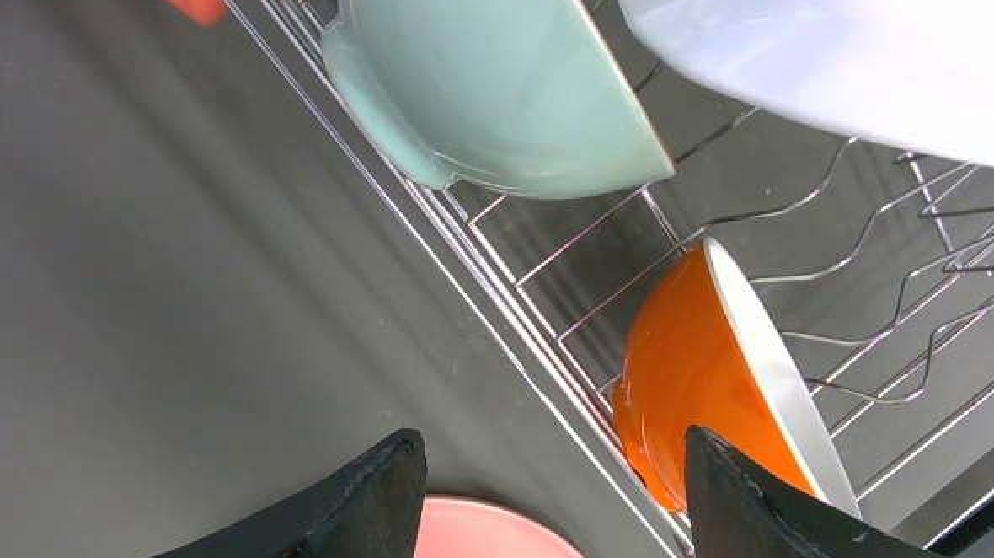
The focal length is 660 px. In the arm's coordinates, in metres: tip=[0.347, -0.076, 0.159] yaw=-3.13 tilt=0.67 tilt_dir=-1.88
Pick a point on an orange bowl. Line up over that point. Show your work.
Orange bowl: pixel (710, 363)
Going straight down, the gripper lands at: (477, 332)
Error right in the picture ~ 0.051 m
Error up in the picture ~ 0.009 m (measured in the arm's xy plane; from this camera angle, the point appears below the landing spot)
Picture right, in the arm's axes = (cos(yaw), sin(yaw)) = (cos(-3.13), sin(-3.13)) = (-1.000, -0.012)
Picture up, in the arm's axes = (-sin(yaw), cos(yaw)) = (0.012, -1.000)
Move = error right * picture right + error up * picture up = 0.051 * (-1.000, -0.012) + 0.009 * (0.012, -1.000) = (-0.051, -0.010) m
Goal = tip + move = (0.347, -0.076) + (-0.051, -0.010) = (0.296, -0.086) m
Length of the move = sqrt((-0.051)**2 + (-0.010)**2) = 0.052 m
Lined up already (within 0.02 m)? 0.052 >= 0.02, so no
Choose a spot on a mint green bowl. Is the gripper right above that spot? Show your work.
Mint green bowl: pixel (469, 63)
Going straight down, the gripper lands at: (477, 332)
Error right in the picture ~ -0.014 m
Error up in the picture ~ 0.082 m
Picture right, in the arm's axes = (cos(yaw), sin(yaw)) = (cos(-3.13), sin(-3.13)) = (-1.000, -0.012)
Picture up, in the arm's axes = (-sin(yaw), cos(yaw)) = (0.012, -1.000)
Move = error right * picture right + error up * picture up = -0.014 * (-1.000, -0.012) + 0.082 * (0.012, -1.000) = (0.015, -0.082) m
Goal = tip + move = (0.347, -0.076) + (0.015, -0.082) = (0.362, -0.158) m
Length of the move = sqrt(0.015**2 + (-0.082)**2) = 0.083 m
Lined up (within 0.02 m)? 0.083 >= 0.02, so no
